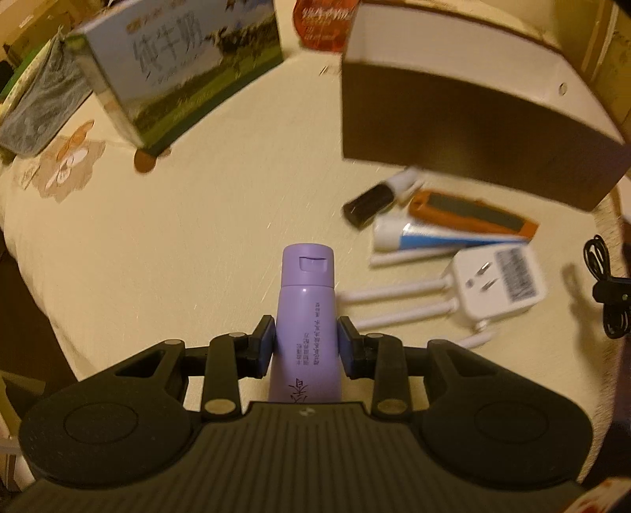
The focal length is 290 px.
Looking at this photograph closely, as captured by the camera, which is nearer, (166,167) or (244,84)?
(166,167)

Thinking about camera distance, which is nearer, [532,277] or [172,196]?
[532,277]

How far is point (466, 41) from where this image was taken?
316 mm

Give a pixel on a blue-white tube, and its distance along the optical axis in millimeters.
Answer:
[429,238], 225 millimeters

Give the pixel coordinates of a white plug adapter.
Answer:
(497, 282)

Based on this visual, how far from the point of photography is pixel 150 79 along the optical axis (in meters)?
0.269

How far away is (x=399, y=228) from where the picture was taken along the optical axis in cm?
23.2

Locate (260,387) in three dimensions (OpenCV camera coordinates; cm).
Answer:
(-3.5, 10.4, 20.7)

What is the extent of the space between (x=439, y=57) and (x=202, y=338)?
502 mm

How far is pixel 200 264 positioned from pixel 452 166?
0.893 ft

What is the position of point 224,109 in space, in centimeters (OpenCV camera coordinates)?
(-11.7, -20.1, 37.5)

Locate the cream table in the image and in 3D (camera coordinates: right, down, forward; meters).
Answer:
[177, 244], at (-0.130, -0.006, 0.279)

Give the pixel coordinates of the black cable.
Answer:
[605,292]

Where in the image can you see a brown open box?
(465,118)

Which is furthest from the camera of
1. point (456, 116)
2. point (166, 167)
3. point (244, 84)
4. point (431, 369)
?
point (244, 84)

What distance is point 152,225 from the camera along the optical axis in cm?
29.4

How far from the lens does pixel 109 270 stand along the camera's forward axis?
0.899ft

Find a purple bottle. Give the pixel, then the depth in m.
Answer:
(305, 307), 0.139 m

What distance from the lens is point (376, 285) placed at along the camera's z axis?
24.2 cm

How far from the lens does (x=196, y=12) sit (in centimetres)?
25.2

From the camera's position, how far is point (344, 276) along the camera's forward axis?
24.8 centimetres

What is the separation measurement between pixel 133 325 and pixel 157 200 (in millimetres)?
146

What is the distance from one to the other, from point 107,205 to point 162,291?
16.7 cm
